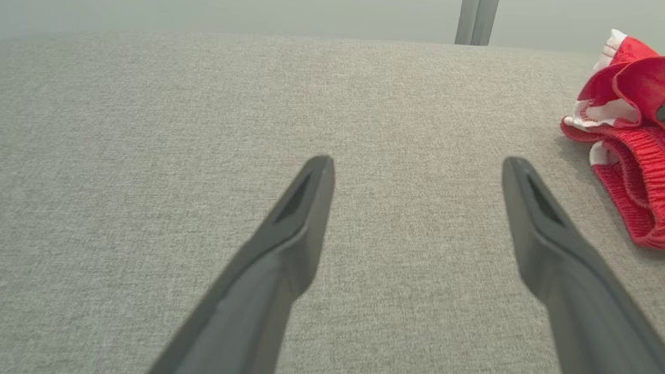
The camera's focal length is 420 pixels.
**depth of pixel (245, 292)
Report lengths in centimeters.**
7.7 centimeters.

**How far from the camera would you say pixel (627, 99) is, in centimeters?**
21.4 centimeters.

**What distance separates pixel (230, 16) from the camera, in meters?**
0.665 meters.

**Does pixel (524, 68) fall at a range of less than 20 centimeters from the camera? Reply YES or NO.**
NO.

